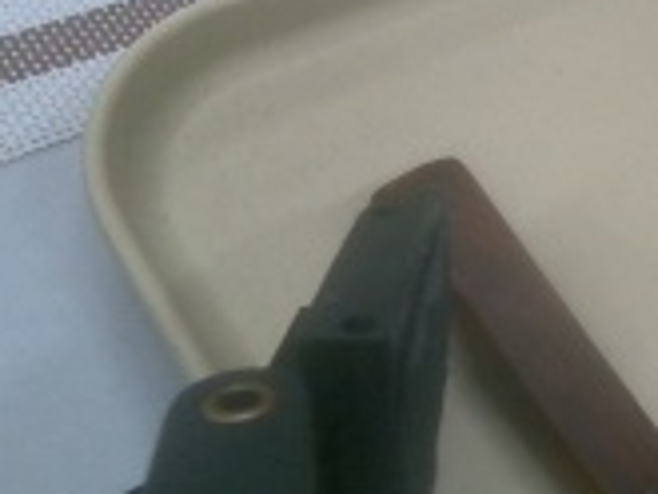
Q1. So how much further back is the surface at x=620, y=284 than the surface at x=173, y=464, then, in cm? A rough figure will do.
A1. Just about 7 cm.

Q2. So how much further back is the surface at x=604, y=392 than the surface at x=388, y=484, then, in cm? A rough figure will do.
A2. Just about 4 cm.

Q3. How far away does the surface at x=37, y=464 sit from the point where this was shot, in cm? A rough figure will do.
A3. I'd say 13 cm.

Q4. Depth reading at the surface at x=113, y=456, in cm? A rough figure will do.
A4. It's roughly 13 cm from the lens.

Q5. Straight-line distance, the surface at x=620, y=284 to the surface at x=388, y=484, in cm? A rough figure will do.
A5. Straight line: 8 cm.

Q6. Checking: how far is the surface at x=628, y=412 from my camera right now, in cm? A rough figure will do.
A6. 12 cm.

Q7. Estimate how far the surface at x=628, y=412 lies from the surface at x=113, y=456 in the physical scene. Report lengths in cm. A rough figure will do.
A7. Close to 7 cm.

